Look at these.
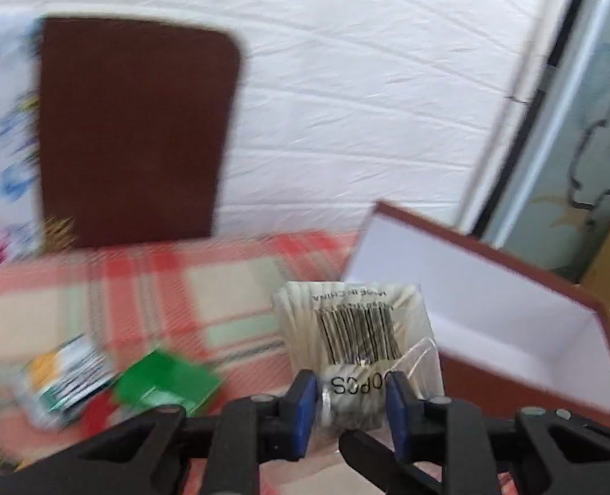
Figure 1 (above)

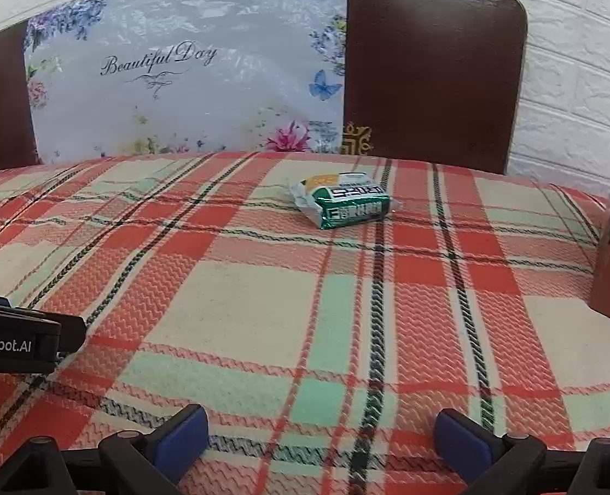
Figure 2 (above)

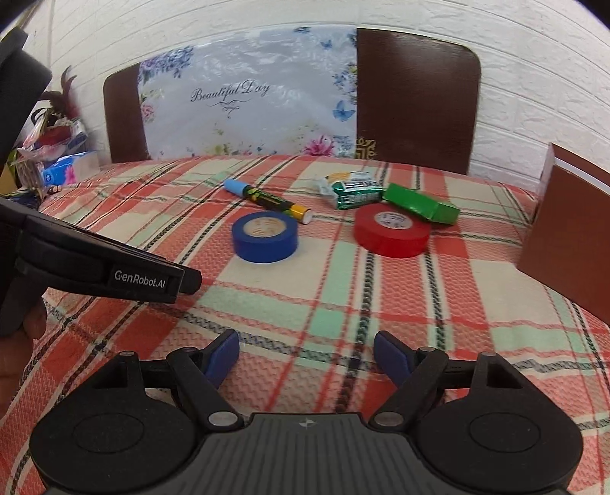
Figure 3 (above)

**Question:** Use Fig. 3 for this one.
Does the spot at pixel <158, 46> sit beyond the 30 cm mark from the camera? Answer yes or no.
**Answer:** Yes.

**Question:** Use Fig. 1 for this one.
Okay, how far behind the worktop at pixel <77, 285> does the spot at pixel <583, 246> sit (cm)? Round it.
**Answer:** Approximately 78 cm.

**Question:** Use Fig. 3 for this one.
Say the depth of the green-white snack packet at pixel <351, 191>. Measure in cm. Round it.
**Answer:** Approximately 27 cm.

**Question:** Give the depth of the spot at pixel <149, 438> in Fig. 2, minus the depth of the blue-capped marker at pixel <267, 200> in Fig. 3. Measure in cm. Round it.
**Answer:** -19 cm.

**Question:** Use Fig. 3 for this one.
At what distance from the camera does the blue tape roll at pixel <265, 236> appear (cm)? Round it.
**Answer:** Approximately 21 cm.

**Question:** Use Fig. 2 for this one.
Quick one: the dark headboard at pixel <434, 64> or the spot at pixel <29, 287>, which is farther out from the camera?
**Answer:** The dark headboard at pixel <434, 64>.

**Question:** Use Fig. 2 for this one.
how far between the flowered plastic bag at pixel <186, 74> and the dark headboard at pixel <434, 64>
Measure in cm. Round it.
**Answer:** Approximately 28 cm.

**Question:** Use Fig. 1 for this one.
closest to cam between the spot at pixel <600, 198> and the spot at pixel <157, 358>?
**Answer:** The spot at pixel <157, 358>.

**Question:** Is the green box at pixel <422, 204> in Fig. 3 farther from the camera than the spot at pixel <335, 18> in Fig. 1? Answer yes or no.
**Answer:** No.

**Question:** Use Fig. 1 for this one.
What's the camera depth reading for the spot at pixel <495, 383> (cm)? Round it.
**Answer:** Approximately 24 cm.

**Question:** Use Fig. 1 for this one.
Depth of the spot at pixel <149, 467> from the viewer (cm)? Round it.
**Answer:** Approximately 7 cm.

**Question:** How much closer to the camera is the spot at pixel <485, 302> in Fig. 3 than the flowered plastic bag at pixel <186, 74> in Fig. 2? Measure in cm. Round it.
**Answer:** 27 cm.

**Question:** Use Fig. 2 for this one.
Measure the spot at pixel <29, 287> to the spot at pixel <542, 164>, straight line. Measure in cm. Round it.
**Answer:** Approximately 53 cm.

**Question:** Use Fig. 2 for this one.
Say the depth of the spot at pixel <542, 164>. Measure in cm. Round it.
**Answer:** Approximately 44 cm.

